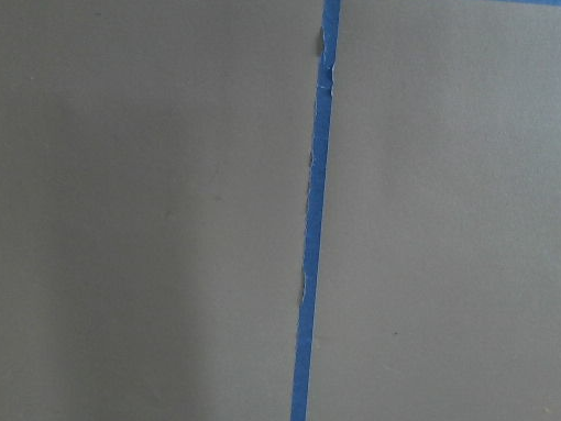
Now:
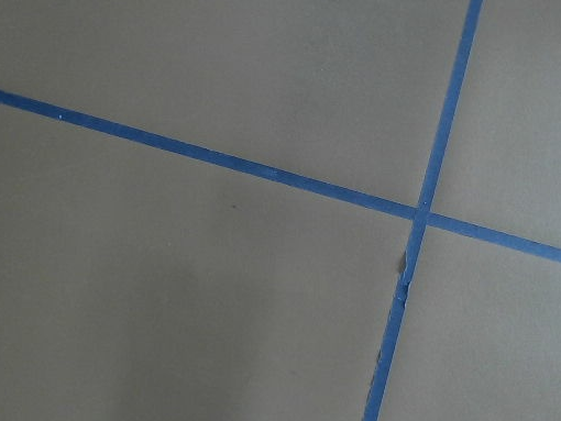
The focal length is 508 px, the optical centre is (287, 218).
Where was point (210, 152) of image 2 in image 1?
out of view
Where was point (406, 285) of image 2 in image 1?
[329, 69]
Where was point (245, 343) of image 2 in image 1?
[155, 176]
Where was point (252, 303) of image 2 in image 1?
[151, 129]
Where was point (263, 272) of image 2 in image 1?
[154, 88]
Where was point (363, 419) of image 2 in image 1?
[306, 232]
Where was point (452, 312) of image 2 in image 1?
[389, 91]
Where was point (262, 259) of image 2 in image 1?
[149, 74]
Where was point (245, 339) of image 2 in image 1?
[153, 171]
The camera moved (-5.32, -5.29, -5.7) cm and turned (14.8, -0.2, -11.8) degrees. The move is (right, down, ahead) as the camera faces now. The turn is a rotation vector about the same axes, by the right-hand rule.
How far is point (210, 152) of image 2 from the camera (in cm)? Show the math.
Same point in image 1: out of view, so can't triangulate
Estimated depth ~ 39.3 cm
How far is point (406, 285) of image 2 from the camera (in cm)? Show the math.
Same point in image 1: (329, 69)
Lens distortion: small
With the camera's turn undone = (329, 69) rotated by (-14.8, 0.2, 11.8) degrees = (344, 215)
Parallax in y = 215 - 285 = -70 px
Pixels from centre = 215 - 218 = -3 px
Depth = (focal length * move down - pixels from centre * move ahead) / parallax = (508 * (-5.29) - (-3) * (-5.7)) / (-70) = (-2687.32 - 17.1) / (-70) = -2704.42 / (-70) = 38.6 cm
